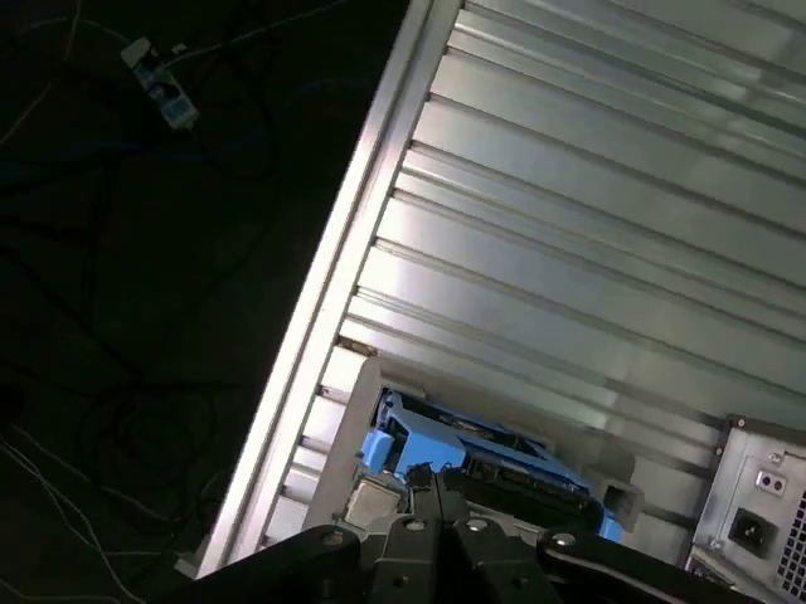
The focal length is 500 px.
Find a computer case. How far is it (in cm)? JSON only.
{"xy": [756, 505], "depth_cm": 33.8}
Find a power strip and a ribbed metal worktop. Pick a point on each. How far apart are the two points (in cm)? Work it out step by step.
Power strip: at (158, 83), depth ≈ 115.7 cm
Ribbed metal worktop: at (567, 253), depth ≈ 37.9 cm
Offset in the image plane ≈ 85.1 cm
Depth offset = 115.7 - 37.9 = 77.8 cm
Total distance = sqrt(offset in the image plane^2 + depth offset^2) = sqrt(85.1^2 + 77.8^2) = 115.3 cm
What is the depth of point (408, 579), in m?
0.087
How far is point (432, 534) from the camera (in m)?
0.107
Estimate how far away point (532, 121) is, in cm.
38.1
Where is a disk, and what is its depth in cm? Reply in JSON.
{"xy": [485, 456], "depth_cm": 22.8}
